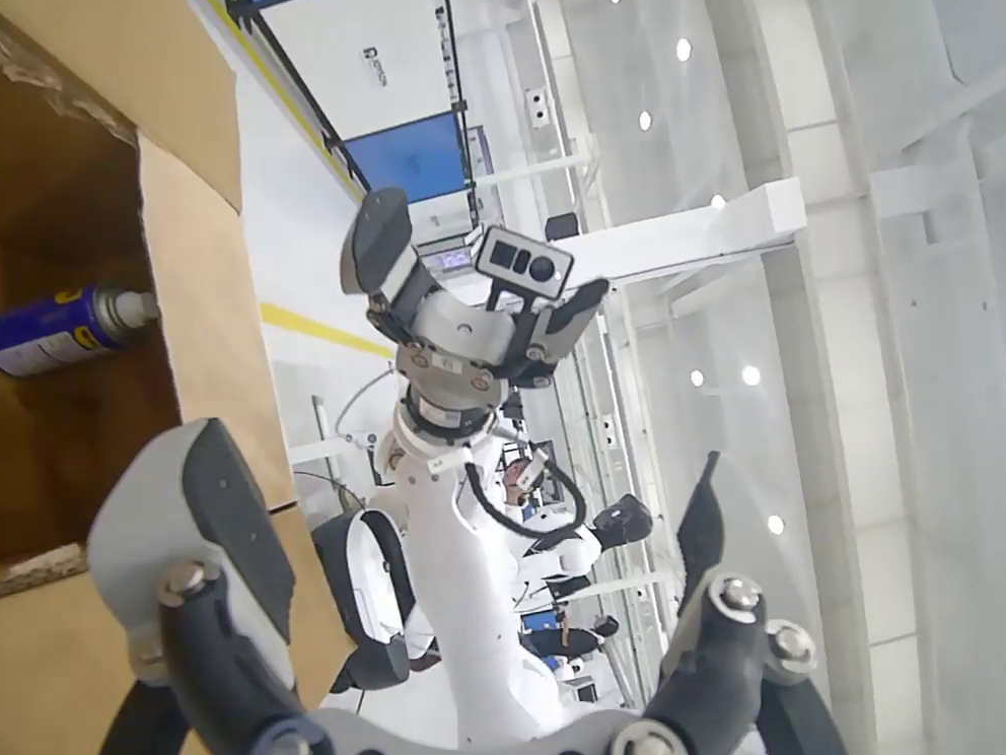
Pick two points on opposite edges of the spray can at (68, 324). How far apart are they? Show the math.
True size ≈ 4.4 cm
Edges: (58, 294), (81, 363)
Size in the image = sqrt((81 - 58)^2 + (363 - 294)^2) = 73 px
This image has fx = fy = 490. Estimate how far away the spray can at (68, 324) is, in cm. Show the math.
Distance from the camera = focal length * true size / size in the image = 490 * 4.4 / 73 = 29.5 cm
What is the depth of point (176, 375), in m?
0.260
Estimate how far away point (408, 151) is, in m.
4.079
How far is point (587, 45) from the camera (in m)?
5.819
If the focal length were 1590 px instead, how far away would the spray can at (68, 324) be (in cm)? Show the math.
Distance from the camera = focal length * true size / size in the image = 1590 * 4.4 / 73 = 95.8 cm
